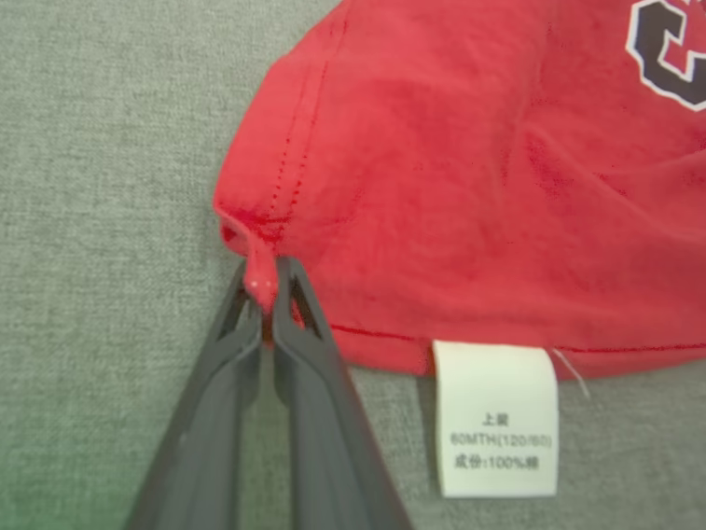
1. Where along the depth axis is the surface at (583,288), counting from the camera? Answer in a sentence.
The range from the camera to the surface at (583,288) is 12.6cm.
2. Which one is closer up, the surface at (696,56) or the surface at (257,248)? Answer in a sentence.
Between the surface at (696,56) and the surface at (257,248), the one more in the foreground is the surface at (257,248).
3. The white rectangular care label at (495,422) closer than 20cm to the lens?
Yes.
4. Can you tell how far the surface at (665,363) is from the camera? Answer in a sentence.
The scene depth at the surface at (665,363) is 12.5cm.
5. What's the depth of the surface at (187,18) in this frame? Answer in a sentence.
The distance from the camera to the surface at (187,18) is 14.0cm.
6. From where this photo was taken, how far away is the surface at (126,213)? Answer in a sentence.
The surface at (126,213) sits 9.5cm from the camera.
